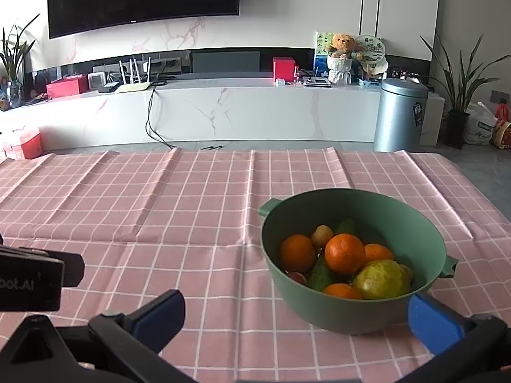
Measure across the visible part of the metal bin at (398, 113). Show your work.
Actual size: about 23.5 cm
Opposite edges: (377, 114), (423, 119)
Size in the image = sqrt((423 - 377)^2 + (119 - 114)^2) = 46 px
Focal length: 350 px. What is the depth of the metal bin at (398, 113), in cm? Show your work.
Distance = focal length * actual size / size in the image = 350 * 23.5 / 46 = 178.8 cm
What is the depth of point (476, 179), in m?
1.662
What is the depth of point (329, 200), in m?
0.436
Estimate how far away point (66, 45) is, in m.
1.645
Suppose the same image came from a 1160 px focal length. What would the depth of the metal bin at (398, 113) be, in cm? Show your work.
Distance = focal length * actual size / size in the image = 1160 * 23.5 / 46 = 592.6 cm
